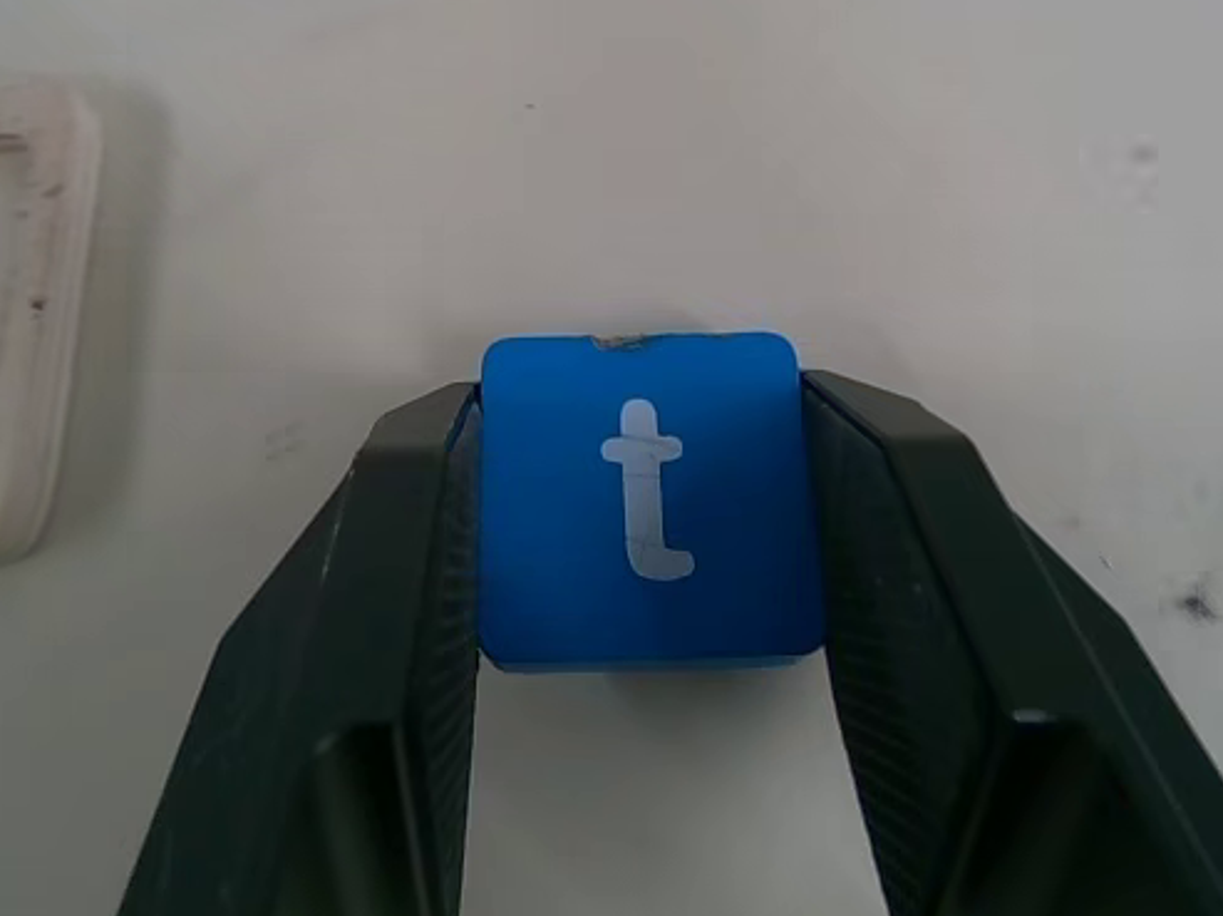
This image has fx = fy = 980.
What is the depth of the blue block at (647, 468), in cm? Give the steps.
Actual size ~ 3.2 cm
Edge pixels: (645, 338), (652, 666)
Size in the image = sqrt((652 - 645)**2 + (666 - 338)**2) = 328 px
Distance from the camera = focal length * actual size / size in the image = 980 * 3.2 / 328 = 9.6 cm
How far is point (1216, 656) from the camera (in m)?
0.105
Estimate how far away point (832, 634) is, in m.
0.086
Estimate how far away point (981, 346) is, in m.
0.119
